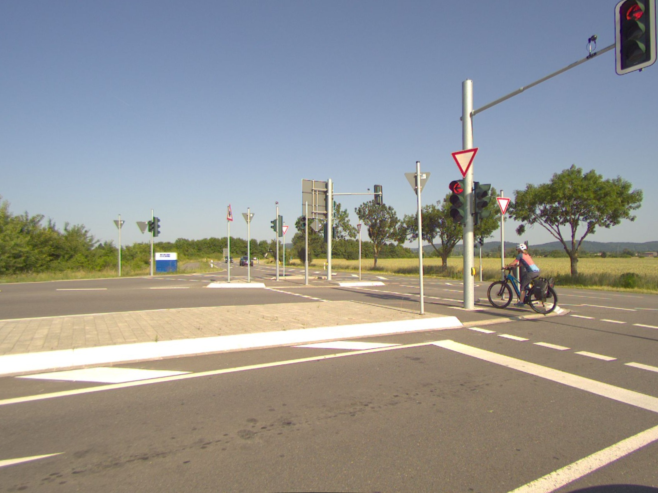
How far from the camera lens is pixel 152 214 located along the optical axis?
24.5 metres

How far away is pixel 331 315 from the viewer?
313 inches

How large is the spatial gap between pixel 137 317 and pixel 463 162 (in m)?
8.86

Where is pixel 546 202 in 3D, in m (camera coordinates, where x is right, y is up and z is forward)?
(20.77, 4.02, 39.23)

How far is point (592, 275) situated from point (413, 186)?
3020 cm

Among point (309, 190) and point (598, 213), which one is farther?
point (598, 213)

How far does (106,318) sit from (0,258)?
85.3 ft

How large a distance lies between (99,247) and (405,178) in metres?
40.0

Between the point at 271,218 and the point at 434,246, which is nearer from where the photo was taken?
the point at 271,218

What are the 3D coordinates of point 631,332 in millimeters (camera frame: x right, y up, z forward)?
(5752, -1579, 7832)

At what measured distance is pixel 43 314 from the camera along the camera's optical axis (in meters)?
8.29

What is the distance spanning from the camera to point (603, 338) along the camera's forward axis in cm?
723

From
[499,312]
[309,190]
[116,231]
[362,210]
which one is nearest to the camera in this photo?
[499,312]

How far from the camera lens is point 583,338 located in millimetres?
7221

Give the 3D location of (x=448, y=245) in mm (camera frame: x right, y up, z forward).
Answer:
(13468, 114, 46242)

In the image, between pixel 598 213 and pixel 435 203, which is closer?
pixel 598 213

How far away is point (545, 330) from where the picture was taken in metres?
7.85

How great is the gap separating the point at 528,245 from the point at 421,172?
12.7ft

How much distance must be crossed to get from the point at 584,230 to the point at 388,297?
2880cm

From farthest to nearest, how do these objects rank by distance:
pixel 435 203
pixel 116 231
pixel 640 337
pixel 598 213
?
pixel 435 203
pixel 598 213
pixel 116 231
pixel 640 337

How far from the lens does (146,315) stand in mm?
7517

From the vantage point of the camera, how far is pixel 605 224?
3516cm

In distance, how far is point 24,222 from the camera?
31854mm
